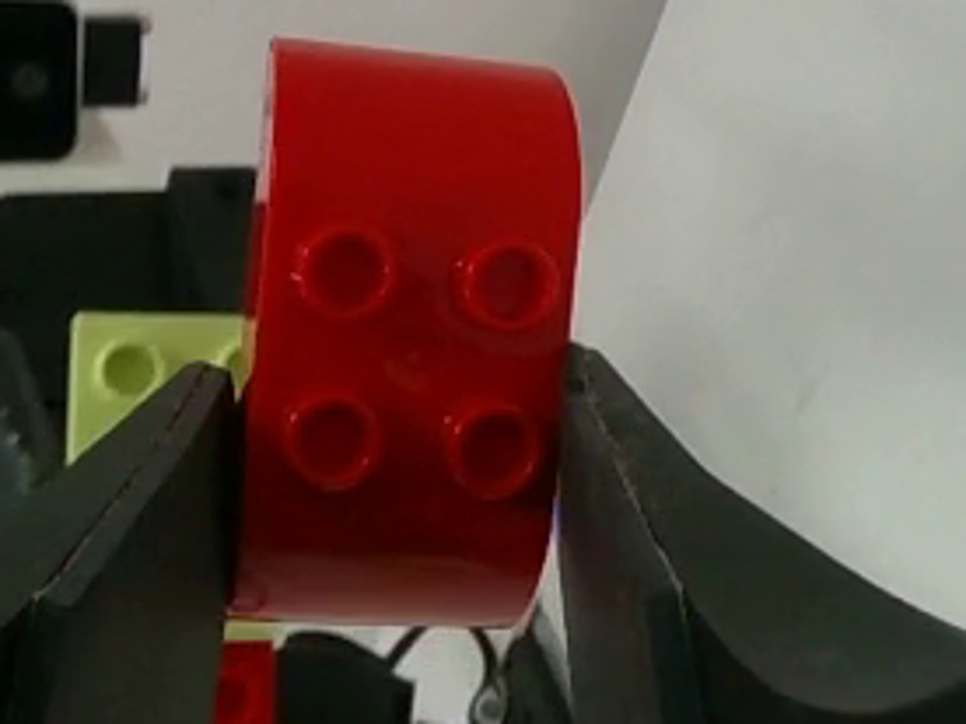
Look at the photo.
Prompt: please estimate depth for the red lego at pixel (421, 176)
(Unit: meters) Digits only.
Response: 0.14

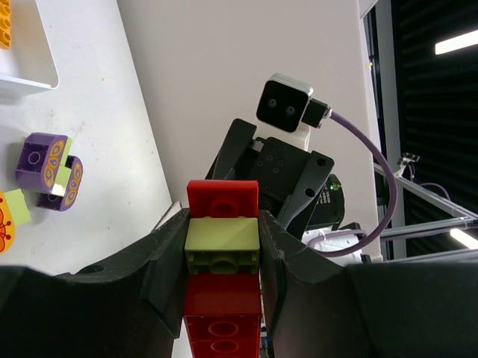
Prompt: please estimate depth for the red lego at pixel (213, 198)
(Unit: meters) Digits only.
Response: 0.14

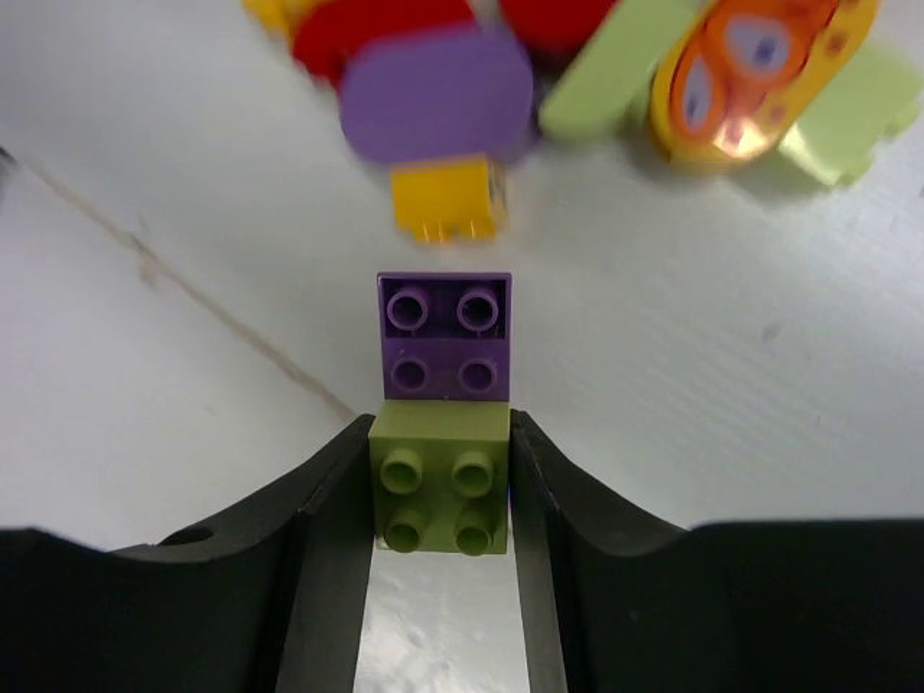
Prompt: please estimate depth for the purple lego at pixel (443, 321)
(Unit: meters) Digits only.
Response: 0.13

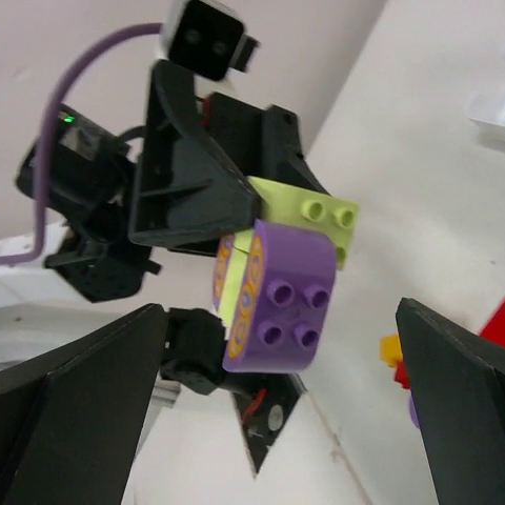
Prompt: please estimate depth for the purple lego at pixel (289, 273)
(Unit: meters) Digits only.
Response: 0.16

